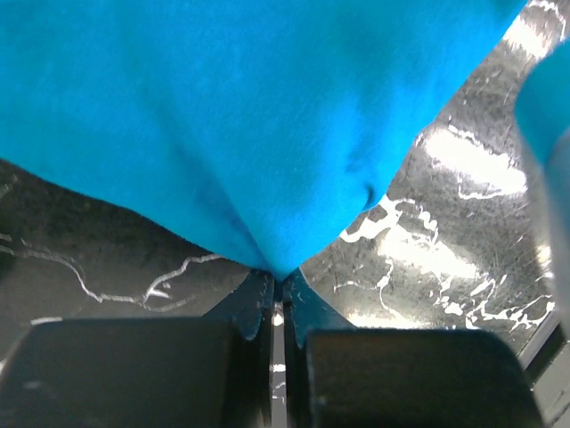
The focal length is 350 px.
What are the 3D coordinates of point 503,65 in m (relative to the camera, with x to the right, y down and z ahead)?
(0.094, -0.066, 0.149)

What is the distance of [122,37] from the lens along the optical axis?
0.304 ft

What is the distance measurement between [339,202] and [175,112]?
0.200ft

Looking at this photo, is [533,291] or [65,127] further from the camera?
[533,291]

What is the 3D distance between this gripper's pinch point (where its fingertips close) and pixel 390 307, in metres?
0.077

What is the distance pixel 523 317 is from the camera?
0.233 m

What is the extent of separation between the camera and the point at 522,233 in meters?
0.198

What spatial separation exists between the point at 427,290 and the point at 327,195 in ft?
0.355

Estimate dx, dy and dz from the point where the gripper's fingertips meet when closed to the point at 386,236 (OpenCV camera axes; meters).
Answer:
(0.050, -0.010, 0.019)

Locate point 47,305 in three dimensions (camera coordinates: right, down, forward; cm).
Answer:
(-9.1, 3.4, 13.1)

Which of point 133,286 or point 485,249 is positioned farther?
point 485,249

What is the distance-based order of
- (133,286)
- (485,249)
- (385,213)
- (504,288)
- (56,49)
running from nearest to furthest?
(56,49)
(133,286)
(385,213)
(485,249)
(504,288)

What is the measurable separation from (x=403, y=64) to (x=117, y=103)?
88 mm

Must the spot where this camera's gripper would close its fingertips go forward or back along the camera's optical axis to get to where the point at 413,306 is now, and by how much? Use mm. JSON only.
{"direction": "forward", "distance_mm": 46}

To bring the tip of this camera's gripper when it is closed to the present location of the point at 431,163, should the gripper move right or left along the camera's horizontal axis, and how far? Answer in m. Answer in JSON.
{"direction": "right", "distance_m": 0.068}

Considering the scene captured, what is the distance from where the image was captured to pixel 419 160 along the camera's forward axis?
0.512 feet

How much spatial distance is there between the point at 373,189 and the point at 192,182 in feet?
0.207

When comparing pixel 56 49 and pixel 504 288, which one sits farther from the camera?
pixel 504 288

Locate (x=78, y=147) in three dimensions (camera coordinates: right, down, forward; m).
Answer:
(-0.059, -0.020, 0.098)

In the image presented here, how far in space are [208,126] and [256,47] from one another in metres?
0.028

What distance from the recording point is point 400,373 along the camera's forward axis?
0.035m

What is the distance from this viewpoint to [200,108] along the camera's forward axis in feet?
0.335

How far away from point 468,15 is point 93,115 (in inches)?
4.87

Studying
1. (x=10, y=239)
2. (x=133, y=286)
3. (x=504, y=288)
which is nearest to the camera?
(x=10, y=239)

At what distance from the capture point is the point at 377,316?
18.9cm

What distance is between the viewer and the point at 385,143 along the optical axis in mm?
118

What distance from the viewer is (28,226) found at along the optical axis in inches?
4.65
